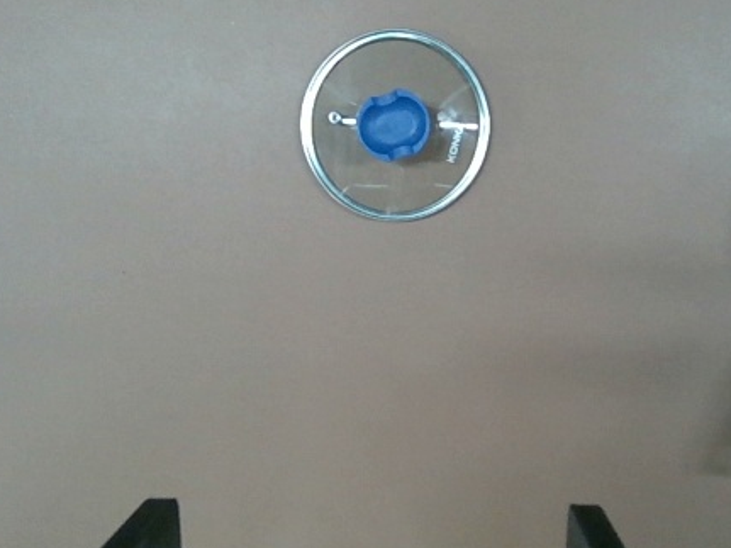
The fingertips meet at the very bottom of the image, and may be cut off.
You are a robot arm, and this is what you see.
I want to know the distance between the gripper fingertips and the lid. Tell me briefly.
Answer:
It measures 446 mm.
